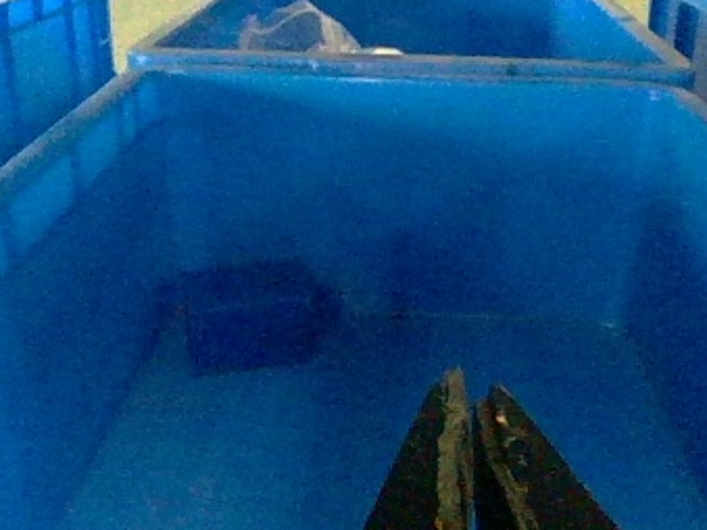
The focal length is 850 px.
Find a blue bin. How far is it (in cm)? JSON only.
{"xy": [3, 42], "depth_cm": 69.1}
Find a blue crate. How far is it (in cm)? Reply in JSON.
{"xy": [516, 7], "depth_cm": 91.3}
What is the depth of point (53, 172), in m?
0.351
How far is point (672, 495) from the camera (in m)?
0.391
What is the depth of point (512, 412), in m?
0.095
